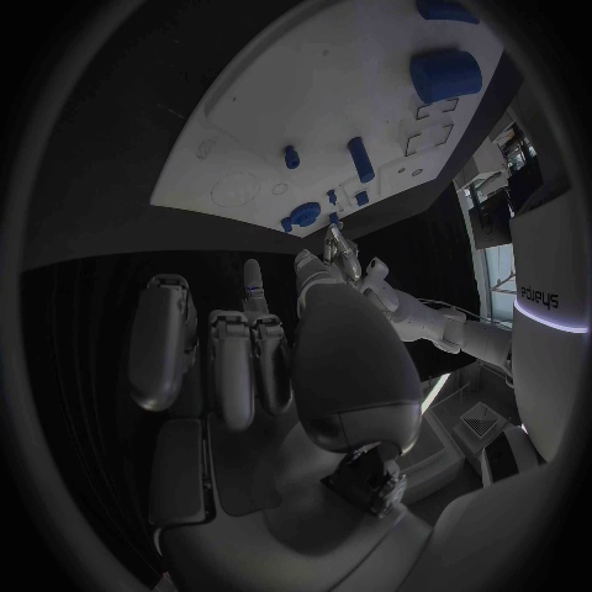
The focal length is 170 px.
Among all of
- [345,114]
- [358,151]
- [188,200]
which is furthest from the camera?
[188,200]

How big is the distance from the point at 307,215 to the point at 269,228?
92mm

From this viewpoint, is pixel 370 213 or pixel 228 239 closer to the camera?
pixel 228 239

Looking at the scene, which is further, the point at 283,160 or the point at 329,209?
the point at 329,209

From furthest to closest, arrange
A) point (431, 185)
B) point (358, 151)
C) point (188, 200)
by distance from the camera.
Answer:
point (431, 185), point (188, 200), point (358, 151)

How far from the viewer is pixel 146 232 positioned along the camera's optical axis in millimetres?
173

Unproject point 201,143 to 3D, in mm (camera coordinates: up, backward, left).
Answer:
(102, -104, 76)

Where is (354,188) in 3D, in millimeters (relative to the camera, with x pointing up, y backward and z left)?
(149, -254, -109)

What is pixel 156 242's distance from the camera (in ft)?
0.68

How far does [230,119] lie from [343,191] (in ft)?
0.77

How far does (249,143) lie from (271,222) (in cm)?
19.5

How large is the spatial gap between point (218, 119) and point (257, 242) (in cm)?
31.4

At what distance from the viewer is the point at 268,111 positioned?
0.295ft

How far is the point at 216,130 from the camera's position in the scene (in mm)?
100

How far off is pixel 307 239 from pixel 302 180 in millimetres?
336

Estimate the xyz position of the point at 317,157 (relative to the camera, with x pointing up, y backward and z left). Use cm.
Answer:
(11.7, -15.2, -2.7)

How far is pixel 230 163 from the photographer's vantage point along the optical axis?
13.8 centimetres

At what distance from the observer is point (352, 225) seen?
51.0 cm

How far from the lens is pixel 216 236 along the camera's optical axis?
0.28 m

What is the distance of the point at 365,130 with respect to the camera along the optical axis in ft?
0.41

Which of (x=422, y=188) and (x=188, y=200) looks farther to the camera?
(x=422, y=188)

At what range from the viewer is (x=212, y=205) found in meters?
0.19

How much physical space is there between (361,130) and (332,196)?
13.4 cm
